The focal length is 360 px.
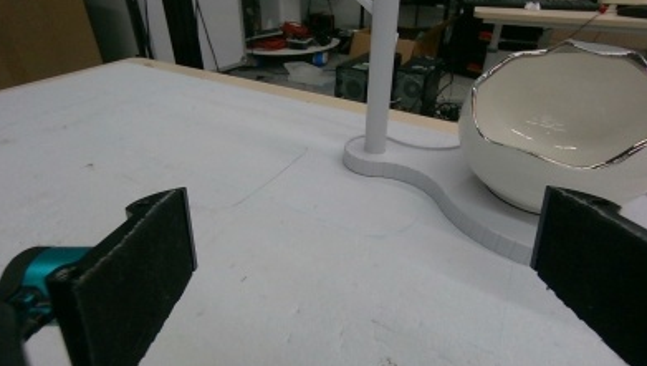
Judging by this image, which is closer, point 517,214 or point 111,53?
point 517,214

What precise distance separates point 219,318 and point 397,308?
0.103 metres

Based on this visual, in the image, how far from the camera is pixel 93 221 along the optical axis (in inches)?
10.78

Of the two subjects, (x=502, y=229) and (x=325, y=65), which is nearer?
(x=502, y=229)

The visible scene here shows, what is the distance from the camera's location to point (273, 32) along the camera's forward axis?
2874 millimetres

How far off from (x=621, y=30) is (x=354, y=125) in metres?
1.145

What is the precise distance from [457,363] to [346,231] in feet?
0.372

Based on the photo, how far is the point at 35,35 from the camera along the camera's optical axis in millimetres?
1363

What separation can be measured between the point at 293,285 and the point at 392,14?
0.693ft

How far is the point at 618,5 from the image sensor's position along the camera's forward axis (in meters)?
1.189

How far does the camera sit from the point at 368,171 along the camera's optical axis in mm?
326

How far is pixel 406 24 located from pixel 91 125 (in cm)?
298.6

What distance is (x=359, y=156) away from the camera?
12.95 inches

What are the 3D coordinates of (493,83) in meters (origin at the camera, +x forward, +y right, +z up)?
(0.282, 0.134, 0.078)

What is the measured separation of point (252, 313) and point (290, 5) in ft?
10.537

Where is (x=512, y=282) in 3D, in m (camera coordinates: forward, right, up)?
(0.225, 0.119, -0.063)

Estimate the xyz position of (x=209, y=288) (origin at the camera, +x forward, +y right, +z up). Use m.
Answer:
(0.220, -0.070, -0.065)

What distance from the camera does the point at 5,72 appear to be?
1325mm

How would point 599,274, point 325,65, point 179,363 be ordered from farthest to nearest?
1. point 325,65
2. point 179,363
3. point 599,274

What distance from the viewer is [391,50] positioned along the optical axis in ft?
0.945

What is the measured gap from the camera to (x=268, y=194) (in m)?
0.303

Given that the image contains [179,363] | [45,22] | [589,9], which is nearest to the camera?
[179,363]

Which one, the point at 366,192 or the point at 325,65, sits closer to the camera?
the point at 366,192
